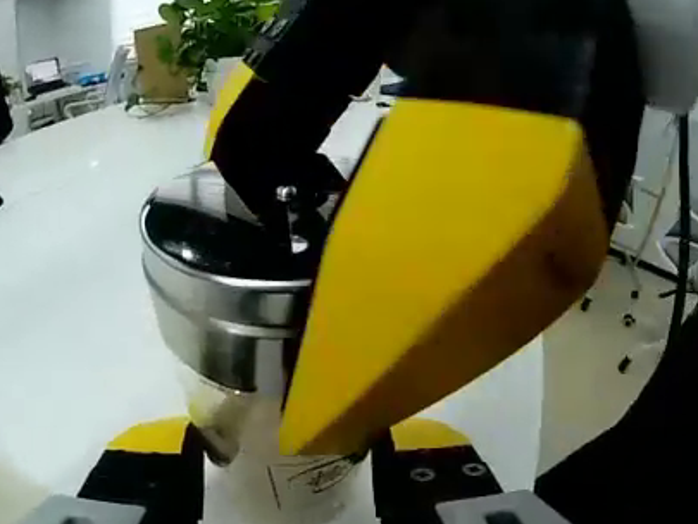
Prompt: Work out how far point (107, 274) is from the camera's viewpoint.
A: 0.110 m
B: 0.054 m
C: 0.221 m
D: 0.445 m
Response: C: 0.221 m

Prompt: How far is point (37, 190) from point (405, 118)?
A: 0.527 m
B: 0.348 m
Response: A: 0.527 m

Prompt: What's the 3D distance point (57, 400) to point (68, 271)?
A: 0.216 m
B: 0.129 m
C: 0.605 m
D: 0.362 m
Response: B: 0.129 m

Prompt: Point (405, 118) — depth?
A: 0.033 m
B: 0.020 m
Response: A: 0.033 m

